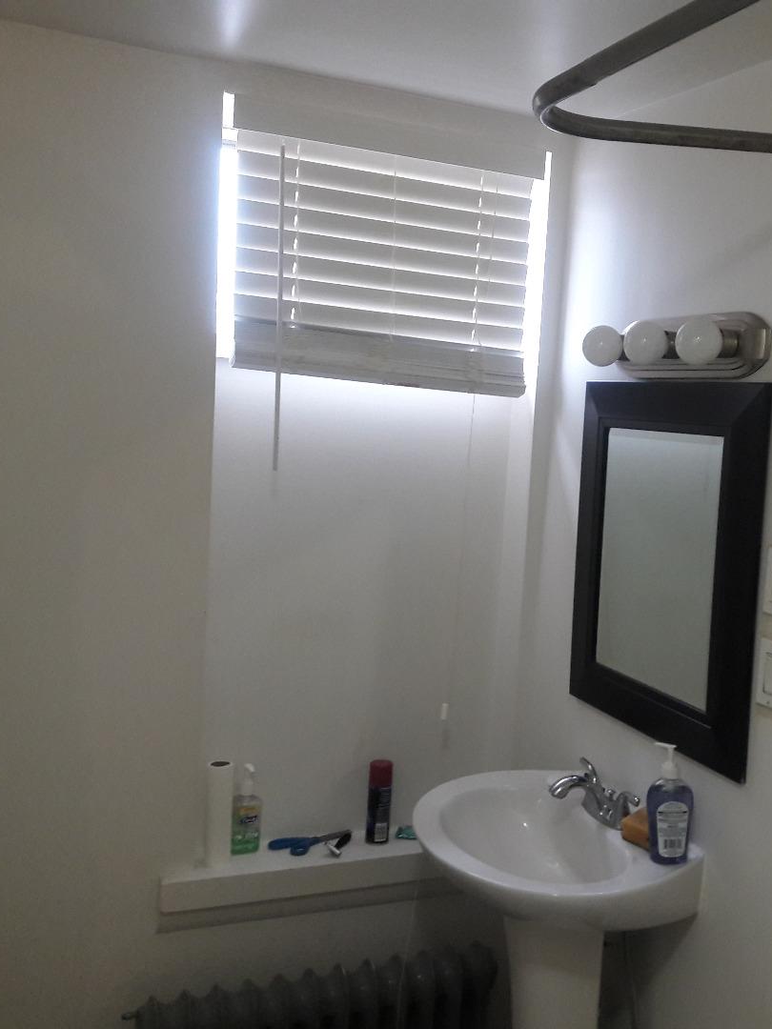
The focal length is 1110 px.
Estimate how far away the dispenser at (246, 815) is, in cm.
241.2
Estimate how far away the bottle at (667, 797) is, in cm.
196.4
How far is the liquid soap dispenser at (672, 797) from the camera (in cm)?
196.4
